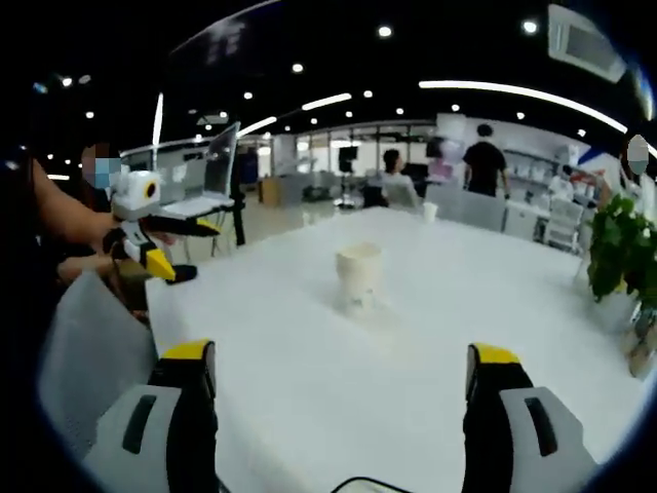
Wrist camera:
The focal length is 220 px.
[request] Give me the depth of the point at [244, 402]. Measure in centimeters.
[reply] Its depth is about 19.8 cm.
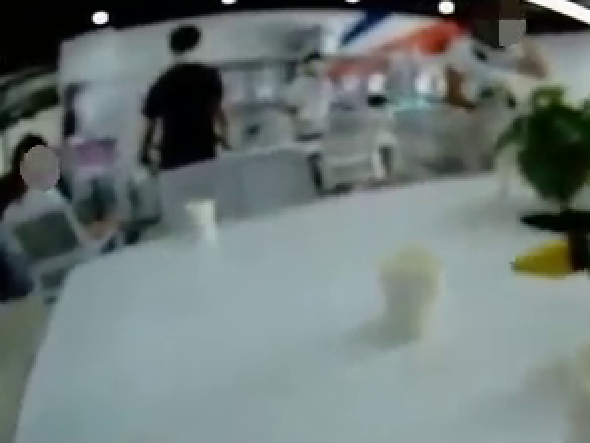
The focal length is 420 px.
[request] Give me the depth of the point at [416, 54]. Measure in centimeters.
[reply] Its depth is about 656.6 cm.
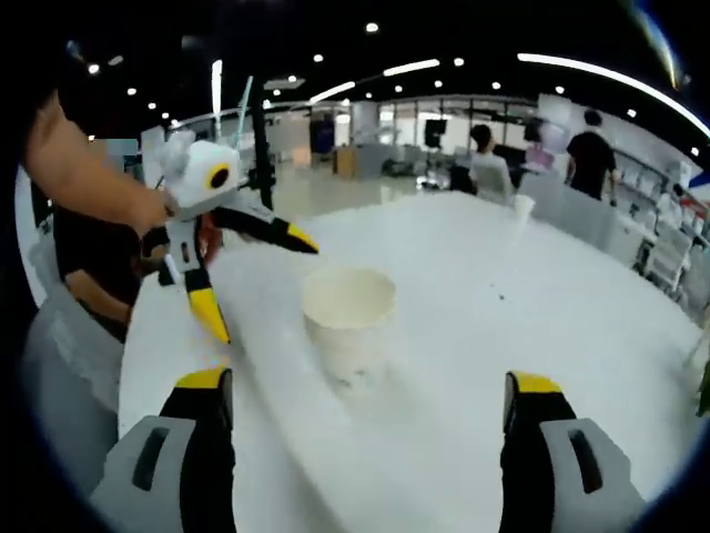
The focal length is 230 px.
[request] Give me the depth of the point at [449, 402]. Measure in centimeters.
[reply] Its depth is about 21.6 cm.
